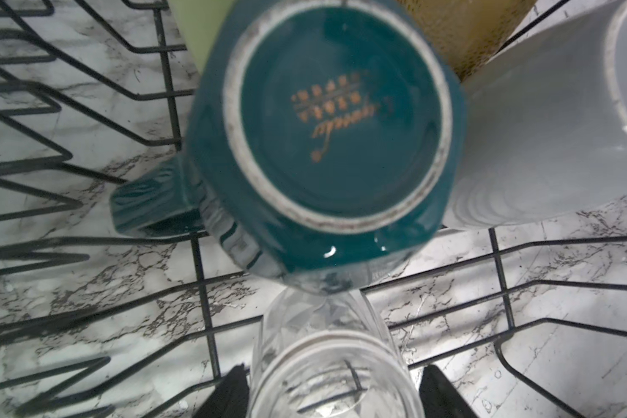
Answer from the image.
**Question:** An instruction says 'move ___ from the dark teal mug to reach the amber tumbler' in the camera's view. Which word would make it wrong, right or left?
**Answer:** left

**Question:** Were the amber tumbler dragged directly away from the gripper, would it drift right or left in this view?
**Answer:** right

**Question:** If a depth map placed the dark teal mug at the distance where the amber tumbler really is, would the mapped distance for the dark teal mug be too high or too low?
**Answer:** too high

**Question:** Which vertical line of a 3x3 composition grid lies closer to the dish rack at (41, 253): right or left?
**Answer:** left

